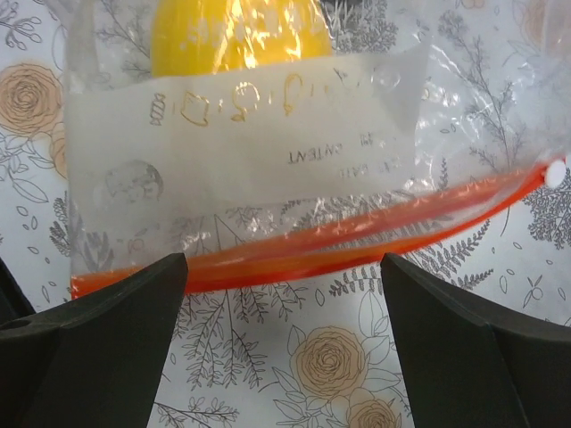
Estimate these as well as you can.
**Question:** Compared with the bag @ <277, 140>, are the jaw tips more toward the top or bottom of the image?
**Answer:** Bottom.

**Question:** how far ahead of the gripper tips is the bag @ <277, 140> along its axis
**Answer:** Approx. 2.3in.

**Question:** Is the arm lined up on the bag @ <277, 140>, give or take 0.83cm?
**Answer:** No

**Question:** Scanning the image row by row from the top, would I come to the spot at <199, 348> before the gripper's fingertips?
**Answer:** No.

